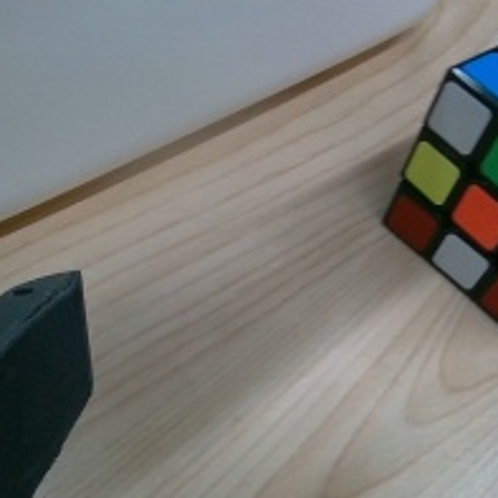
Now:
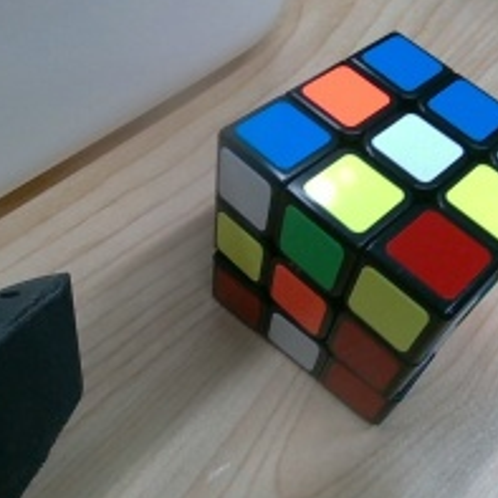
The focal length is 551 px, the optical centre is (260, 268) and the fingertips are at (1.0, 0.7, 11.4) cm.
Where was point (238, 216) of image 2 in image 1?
[442, 143]
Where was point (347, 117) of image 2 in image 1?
out of view
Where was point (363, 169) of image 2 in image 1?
out of view
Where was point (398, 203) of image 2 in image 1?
out of view
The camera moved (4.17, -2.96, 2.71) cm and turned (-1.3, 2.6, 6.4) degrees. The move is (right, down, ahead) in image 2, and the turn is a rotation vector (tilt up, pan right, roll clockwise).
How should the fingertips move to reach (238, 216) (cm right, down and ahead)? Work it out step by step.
In image 1: (442, 143)
Lens distortion: small
Corrected for the turn = (442, 143) rotated by (1.3, -2.6, -6.4) degrees = (400, 114)
Shift in x = 400 − 238 = 162 px
Pixels from centre = 400 − 260 = 140 px
Depth = (focal length × move right − pixels from centre × move ahead) ÷ shift = (551 × 4.17 − 140 × 2.71) ÷ 162 = (2297.67 − 379.4) ÷ 162 = 1918.27 ÷ 162 = 11.8 cm
Right of the camera = (x − centre x) × depth ÷ focal length = (238 − 260) × 11.8 ÷ 551 = -0.5 cm
Down from the camera = (y − centre y) × depth ÷ focal length = (216 − 268) × 11.8 ÷ 551 = -1.1 cm
From the fingertips = (right, down, depth) − fingertips = (-0.5, -1.1, 11.8) − (1.0, 0.7, 11.4) = (-1.5, -1.8, 0.4) cm
Between the fingers? maybe
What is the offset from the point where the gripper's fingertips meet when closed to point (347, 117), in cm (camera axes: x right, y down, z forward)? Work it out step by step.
In image 1: out of view, so can't triangulate
Depth by eye ≈ 11.0 cm
Right of the camera = (x − centre x) × depth ÷ focal length = (347 − 260) × 11.0 ÷ 551 = 1.7 cm
Down from the camera = (y − centre y) × depth ÷ focal length = (117 − 268) × 11.0 ÷ 551 = -3.0 cm
From the fingertips = (right, down, depth) − fingertips = (1.7, -3.0, 11.0) − (1.0, 0.7, 11.4) = (0.7, -3.7, -0.4) cm
Between the fingers? no
